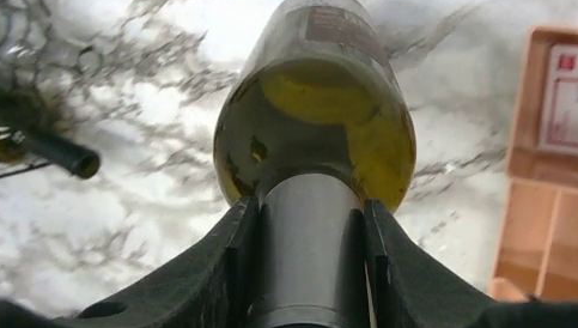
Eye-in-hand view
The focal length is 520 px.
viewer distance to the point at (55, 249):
61.9 centimeters.
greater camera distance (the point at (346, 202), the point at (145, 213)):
The point at (145, 213).
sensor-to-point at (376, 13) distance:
38.5 centimeters.
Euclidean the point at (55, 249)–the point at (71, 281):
4.1 centimeters.
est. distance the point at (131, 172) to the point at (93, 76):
10.5 centimeters.
